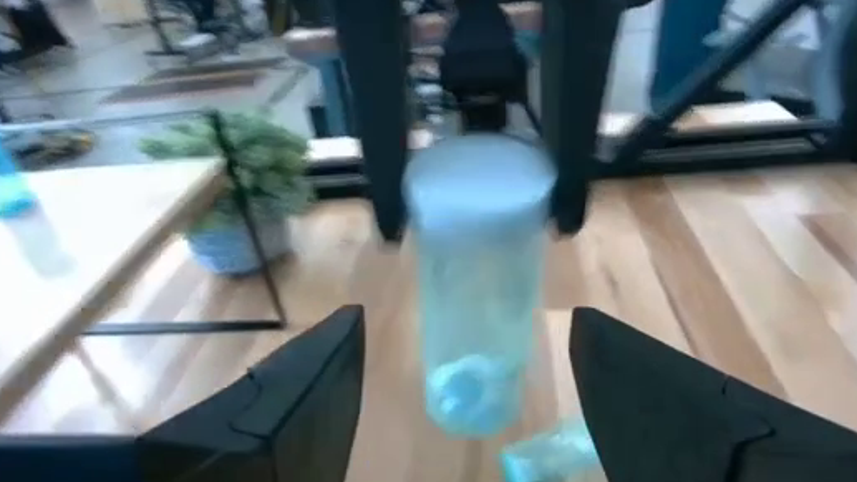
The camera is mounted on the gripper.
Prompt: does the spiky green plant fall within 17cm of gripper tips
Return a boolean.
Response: false

